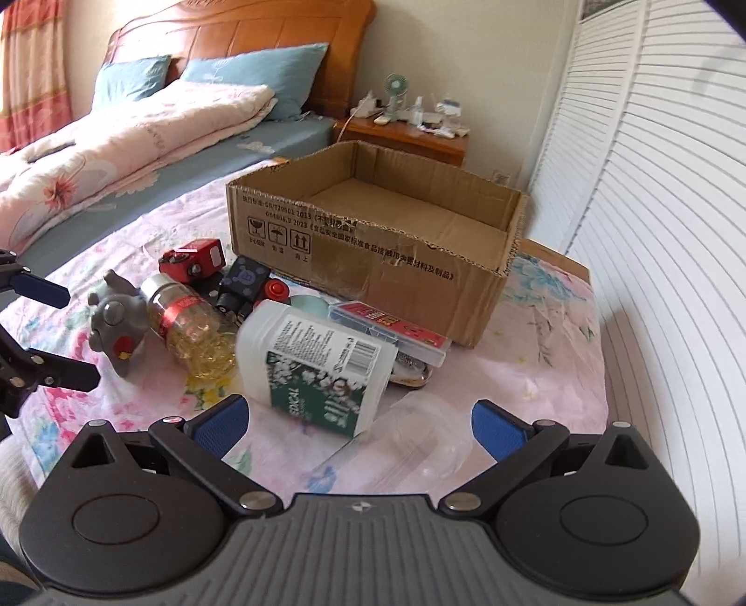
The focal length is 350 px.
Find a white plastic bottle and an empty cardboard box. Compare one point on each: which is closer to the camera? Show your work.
White plastic bottle: at (317, 364), depth ≈ 17.3 cm
Empty cardboard box: at (373, 233), depth ≈ 24.8 cm
Comparison: 17.3 < 24.8
Closer to the camera: white plastic bottle
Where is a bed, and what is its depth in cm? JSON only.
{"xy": [117, 154], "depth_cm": 59.1}
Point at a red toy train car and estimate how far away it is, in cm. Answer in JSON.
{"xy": [194, 259], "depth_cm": 27.7}
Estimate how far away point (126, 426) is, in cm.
18.4
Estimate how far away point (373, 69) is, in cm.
124.1
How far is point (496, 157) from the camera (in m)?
1.365
